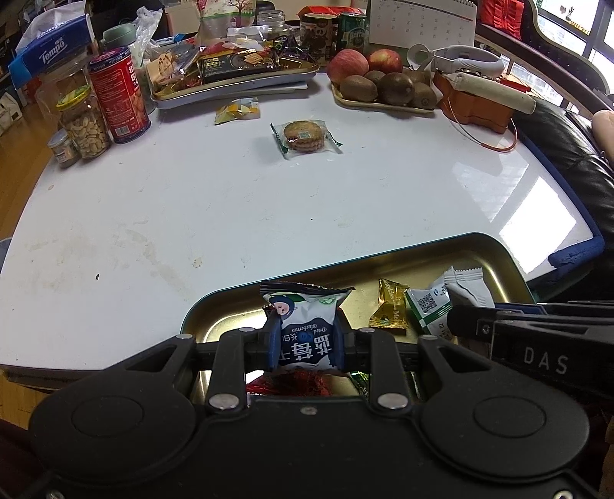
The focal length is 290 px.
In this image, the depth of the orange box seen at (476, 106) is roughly forty-two centimetres.
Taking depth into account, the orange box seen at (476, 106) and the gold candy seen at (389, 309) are forty-five centimetres apart.
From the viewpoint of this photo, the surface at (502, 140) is forty-three centimetres away.
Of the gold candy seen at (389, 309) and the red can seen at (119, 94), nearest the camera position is the gold candy.
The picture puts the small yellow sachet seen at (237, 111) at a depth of forty centimetres.
